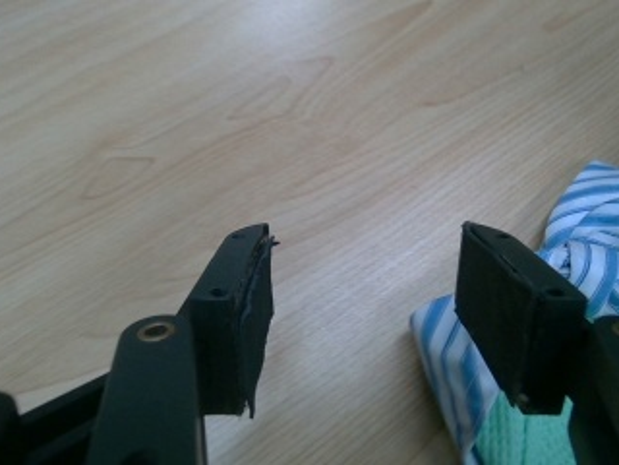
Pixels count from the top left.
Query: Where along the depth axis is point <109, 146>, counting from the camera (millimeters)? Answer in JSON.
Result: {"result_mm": 182}
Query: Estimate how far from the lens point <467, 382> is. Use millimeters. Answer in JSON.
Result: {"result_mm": 99}
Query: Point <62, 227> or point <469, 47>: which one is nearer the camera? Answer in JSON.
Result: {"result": "point <62, 227>"}
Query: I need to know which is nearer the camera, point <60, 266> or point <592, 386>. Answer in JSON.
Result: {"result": "point <592, 386>"}
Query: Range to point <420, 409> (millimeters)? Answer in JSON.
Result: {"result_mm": 140}
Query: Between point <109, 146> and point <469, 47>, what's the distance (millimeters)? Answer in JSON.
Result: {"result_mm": 180}
